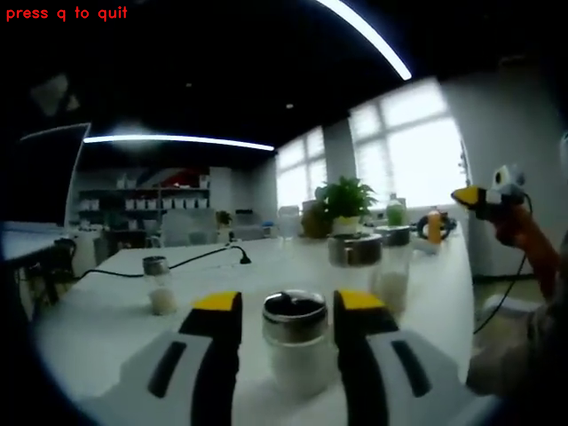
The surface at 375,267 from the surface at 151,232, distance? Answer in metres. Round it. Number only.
3.9
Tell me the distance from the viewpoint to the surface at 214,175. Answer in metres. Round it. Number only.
5.2
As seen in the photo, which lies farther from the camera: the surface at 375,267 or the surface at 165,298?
surface at 165,298
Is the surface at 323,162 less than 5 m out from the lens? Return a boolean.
True
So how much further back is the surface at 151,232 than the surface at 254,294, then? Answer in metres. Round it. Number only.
2.6
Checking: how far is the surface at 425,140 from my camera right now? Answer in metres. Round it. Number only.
1.8
